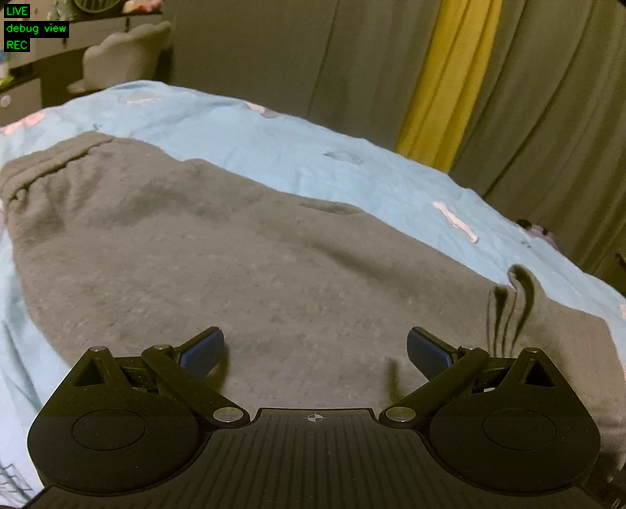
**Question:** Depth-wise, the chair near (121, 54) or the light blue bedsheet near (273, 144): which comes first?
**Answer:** The light blue bedsheet.

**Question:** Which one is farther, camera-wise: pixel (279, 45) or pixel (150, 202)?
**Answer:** Pixel (279, 45).

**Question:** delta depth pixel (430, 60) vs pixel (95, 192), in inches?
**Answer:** 24.8 in.

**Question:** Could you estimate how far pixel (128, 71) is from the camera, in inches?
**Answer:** 35.1 in.

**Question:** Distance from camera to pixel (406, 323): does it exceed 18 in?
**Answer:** No.

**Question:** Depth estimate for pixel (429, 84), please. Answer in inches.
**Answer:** 34.6 in.

